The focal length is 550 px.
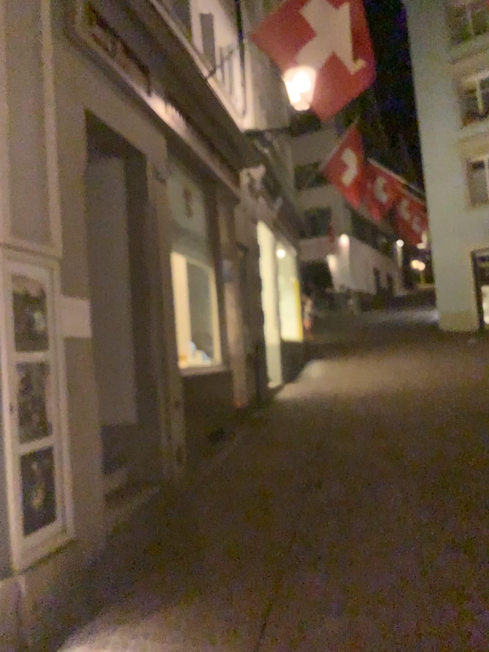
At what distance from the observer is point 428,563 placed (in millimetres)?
3242

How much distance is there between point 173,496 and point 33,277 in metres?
2.46

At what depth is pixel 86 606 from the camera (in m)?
3.01

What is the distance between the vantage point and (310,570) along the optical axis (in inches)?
129

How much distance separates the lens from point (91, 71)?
4.28 metres

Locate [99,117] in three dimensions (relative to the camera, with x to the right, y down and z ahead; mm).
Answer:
(-1168, -1636, 4488)

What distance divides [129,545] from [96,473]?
1.73ft

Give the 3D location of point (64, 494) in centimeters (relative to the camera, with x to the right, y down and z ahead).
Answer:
(-102, 99, 313)

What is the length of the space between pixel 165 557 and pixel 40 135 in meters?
2.69

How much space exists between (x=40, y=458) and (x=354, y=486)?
2.68m

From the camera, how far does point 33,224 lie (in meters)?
3.00

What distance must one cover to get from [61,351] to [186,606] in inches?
61.5

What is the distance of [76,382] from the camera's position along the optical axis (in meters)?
3.41

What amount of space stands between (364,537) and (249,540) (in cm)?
77

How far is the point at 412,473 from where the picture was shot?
15.6ft

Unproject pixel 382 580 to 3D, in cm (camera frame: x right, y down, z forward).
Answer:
(77, 146, 309)

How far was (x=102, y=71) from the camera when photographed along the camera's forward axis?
4.52 meters

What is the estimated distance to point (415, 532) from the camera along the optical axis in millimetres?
3646
